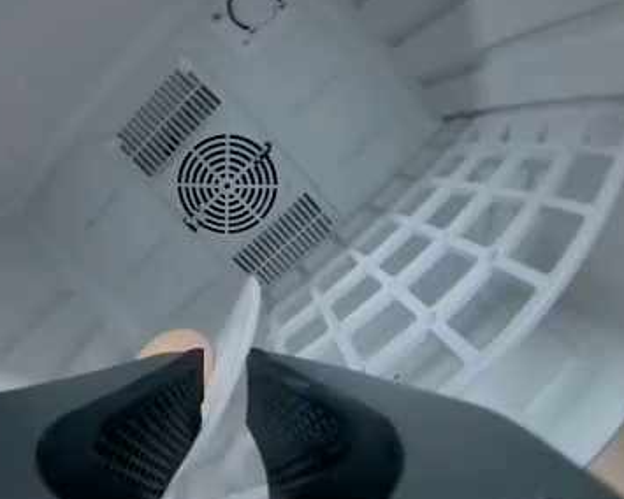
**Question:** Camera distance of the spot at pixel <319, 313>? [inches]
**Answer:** 6.1 inches.

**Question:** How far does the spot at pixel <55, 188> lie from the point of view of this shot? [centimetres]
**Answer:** 15.8 centimetres.

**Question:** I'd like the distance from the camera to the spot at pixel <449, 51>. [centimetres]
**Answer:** 15.2 centimetres.

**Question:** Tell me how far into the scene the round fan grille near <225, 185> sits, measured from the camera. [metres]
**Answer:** 0.199 metres.

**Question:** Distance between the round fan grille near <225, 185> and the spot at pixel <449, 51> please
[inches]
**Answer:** 7.4 inches.

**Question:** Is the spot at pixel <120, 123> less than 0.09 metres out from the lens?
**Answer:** No.

